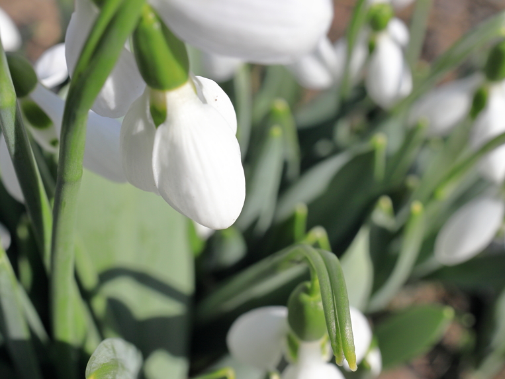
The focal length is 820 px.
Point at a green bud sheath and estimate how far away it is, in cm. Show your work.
Pixel: (159, 53)
Edge pixels: (142, 8), (174, 89)
Span in pixels = √((174 − 142)² + (89 − 8)²) = 87 px
Real span ≈ 1.1 cm
Distance from the camera = focal length × real span ÷ span in pixels = 820 × 1.1 ÷ 87 = 10.4 cm
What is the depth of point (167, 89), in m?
0.103
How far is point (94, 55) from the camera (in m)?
0.098
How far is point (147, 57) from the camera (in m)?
0.101
